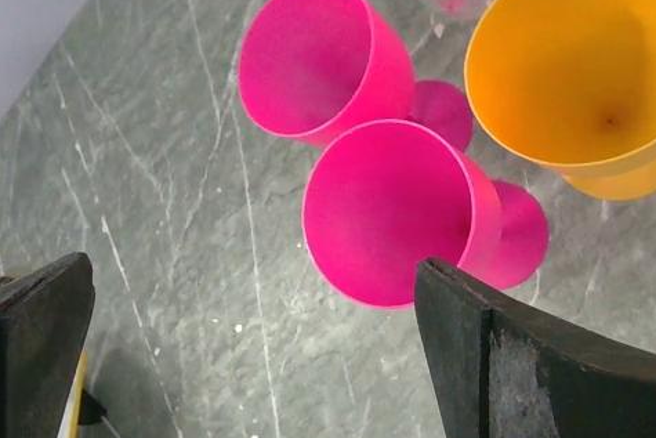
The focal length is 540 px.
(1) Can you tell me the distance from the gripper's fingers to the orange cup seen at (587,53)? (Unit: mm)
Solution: 197 millimeters.
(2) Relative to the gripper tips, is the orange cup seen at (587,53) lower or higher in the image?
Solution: Higher.
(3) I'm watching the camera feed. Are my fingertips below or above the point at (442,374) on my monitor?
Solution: Above.
